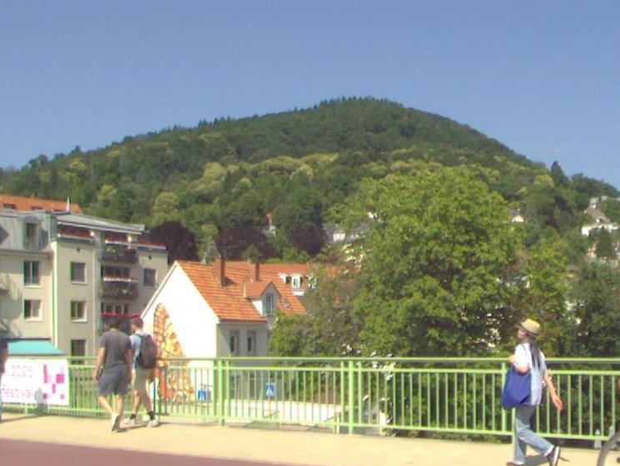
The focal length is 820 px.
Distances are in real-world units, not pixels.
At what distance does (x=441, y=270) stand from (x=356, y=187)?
260 inches

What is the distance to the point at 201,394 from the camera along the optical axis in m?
12.9

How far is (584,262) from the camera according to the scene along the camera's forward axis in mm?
54956

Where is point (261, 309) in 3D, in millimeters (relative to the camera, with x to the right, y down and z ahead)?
(-3437, 5393, 60196)

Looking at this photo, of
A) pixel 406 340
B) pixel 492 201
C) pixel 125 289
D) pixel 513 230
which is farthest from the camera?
pixel 125 289

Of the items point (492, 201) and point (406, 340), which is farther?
point (492, 201)

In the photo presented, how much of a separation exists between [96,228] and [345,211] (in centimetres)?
3194

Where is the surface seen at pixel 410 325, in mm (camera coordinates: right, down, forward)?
(4125, 3608, 33127)

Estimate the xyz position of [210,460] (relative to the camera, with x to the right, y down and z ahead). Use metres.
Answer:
(-1.14, 2.49, 9.29)

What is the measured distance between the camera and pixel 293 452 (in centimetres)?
975

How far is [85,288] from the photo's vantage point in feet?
208

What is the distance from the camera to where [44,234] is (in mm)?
62668

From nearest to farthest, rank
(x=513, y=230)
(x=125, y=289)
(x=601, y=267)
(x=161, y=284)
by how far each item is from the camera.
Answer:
(x=513, y=230), (x=601, y=267), (x=161, y=284), (x=125, y=289)

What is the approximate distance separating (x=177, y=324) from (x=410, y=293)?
1092 inches

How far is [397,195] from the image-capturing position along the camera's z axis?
3960cm

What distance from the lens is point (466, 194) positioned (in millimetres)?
33672

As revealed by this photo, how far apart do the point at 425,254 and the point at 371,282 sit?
9.22 m

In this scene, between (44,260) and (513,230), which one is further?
(44,260)

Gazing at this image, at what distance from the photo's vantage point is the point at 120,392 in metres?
12.5

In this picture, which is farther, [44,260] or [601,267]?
[44,260]

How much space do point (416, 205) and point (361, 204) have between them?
6178mm

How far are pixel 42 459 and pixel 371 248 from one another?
3036 centimetres

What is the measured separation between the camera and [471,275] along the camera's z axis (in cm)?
3299
